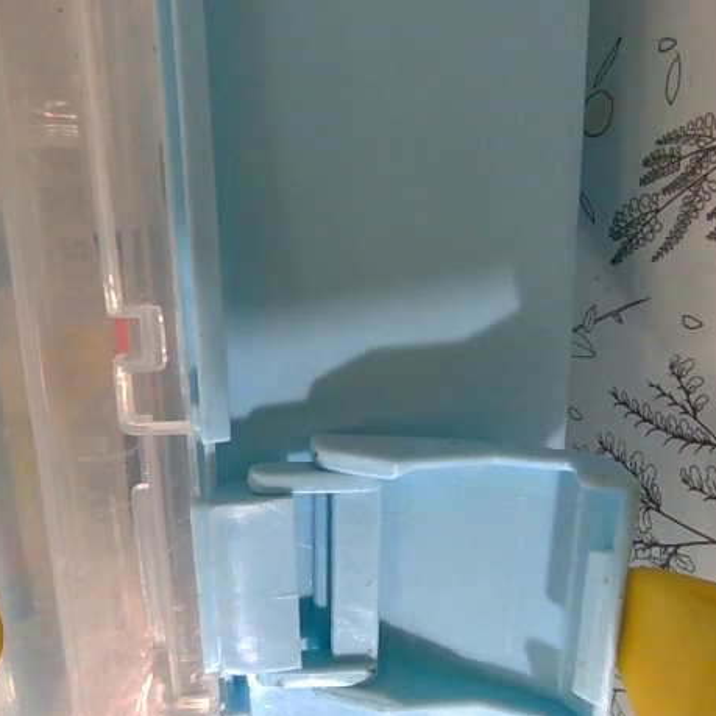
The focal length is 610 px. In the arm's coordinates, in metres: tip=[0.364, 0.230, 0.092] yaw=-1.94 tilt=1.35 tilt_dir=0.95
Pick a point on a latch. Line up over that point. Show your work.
Latch: at (415, 593)
Spot straight below the gripper: (302, 606)
Gap right in the picture ≈ 0.006 m
Gap up in the picture ≈ 0.003 m
Picture right, in the arm's axes = (cos(yaw), sin(yaw)) = (cos(-1.94), sin(-1.94)) = (-0.361, -0.933)
Picture up, in the arm's axes = (-sin(yaw), cos(yaw)) = (0.933, -0.361)
Move = gap right × picture right + gap up × picture up = 0.006 × (-0.361, -0.933) + 0.003 × (0.933, -0.361) = (0.001, -0.007) m
New position = tip + move = (0.364, 0.230) + (0.001, -0.007) = (0.365, 0.223) m
Length of the move = √(0.001² + (-0.007)²) = 0.007 m
Lined up already (within 0.02 m)? 0.007 < 0.02, so yes
